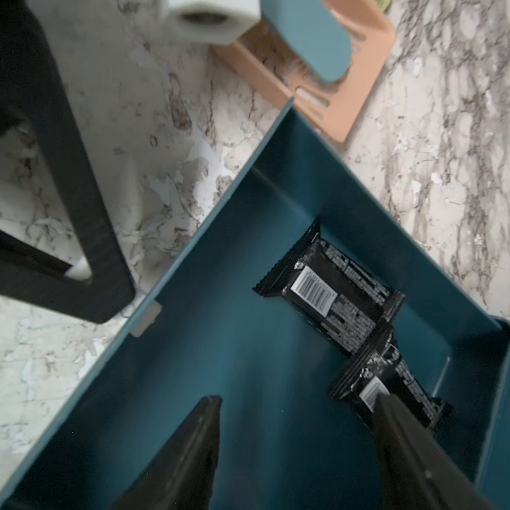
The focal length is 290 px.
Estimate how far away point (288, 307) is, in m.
0.17
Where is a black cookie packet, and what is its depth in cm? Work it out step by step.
Position in the image: (338, 294)
Endpoints: (286, 254), (372, 331)
Size in pixels = sqrt((372 - 286)**2 + (331 - 254)**2) = 115 px
True size ~ 7.0 cm
Depth = focal length * true size / size in pixels = 290 * 7.0 / 115 = 17.7 cm
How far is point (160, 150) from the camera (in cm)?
14.5
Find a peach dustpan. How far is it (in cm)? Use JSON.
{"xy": [267, 75], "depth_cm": 15.0}
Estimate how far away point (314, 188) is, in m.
0.15
